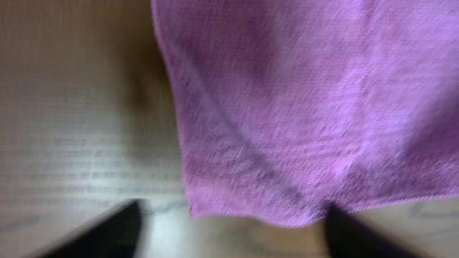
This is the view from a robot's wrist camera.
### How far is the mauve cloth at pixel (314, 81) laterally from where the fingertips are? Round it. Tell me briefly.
Approximately 0.06 meters right.

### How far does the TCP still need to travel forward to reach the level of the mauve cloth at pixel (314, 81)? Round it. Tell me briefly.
The mauve cloth at pixel (314, 81): 0.10 meters.

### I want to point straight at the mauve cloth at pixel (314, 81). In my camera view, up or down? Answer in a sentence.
It's up.

